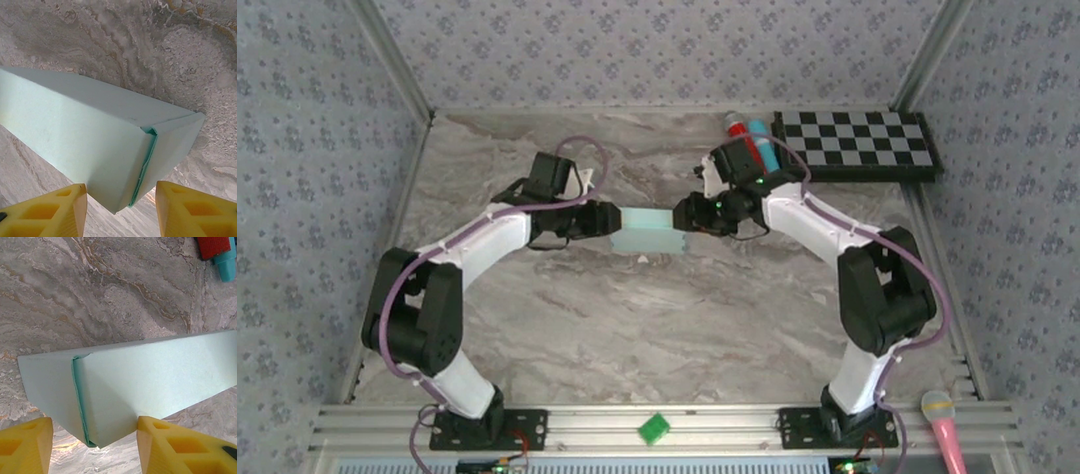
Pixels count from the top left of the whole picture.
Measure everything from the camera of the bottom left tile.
What's the remaining forward stroke to the box at (152, 375)? Tell me briefly.
Around 2.0 cm to go.

side-to-side offset of the box at (152, 375) from fingertips
Tell me briefly.
3.1 cm right, roughly.

